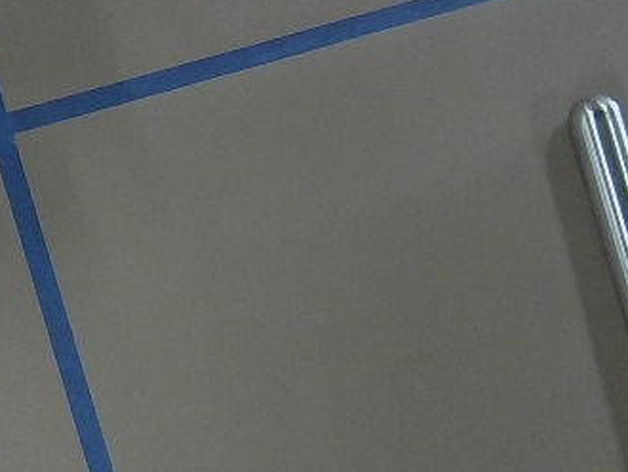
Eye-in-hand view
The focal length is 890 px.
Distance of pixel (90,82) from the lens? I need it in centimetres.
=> Its depth is about 38.7 centimeters.
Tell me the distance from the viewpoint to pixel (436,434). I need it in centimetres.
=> About 40.9 centimeters from the camera.
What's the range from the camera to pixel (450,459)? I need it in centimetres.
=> About 41.0 centimeters from the camera.
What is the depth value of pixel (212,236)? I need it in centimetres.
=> The depth is 39.4 centimeters.
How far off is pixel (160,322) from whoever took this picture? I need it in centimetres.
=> Roughly 39.0 centimeters.
